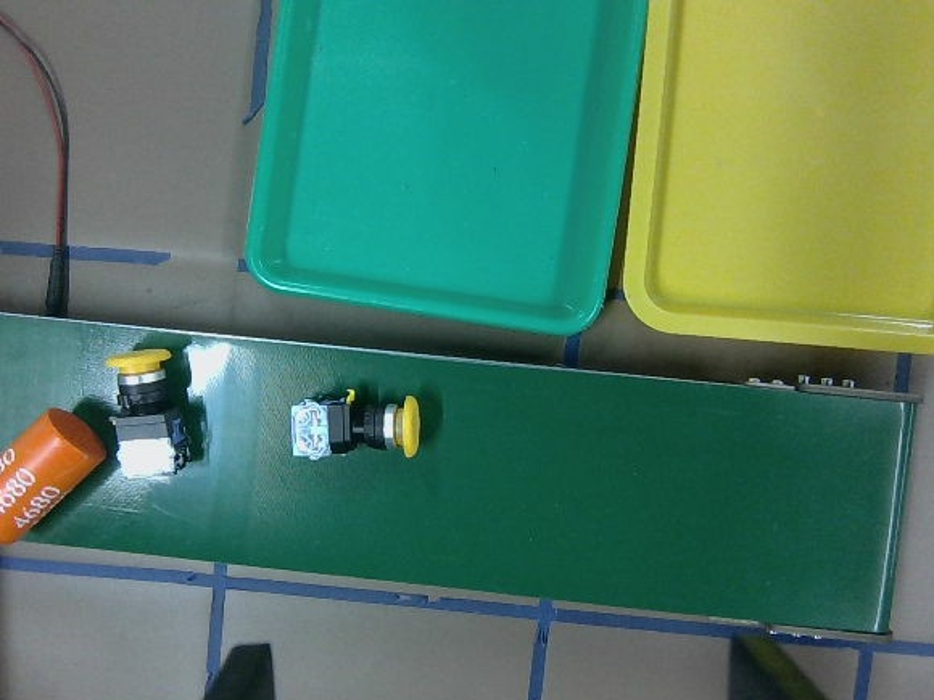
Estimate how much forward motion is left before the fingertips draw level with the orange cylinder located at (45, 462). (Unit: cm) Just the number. 30
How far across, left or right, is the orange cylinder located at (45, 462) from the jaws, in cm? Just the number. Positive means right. -26
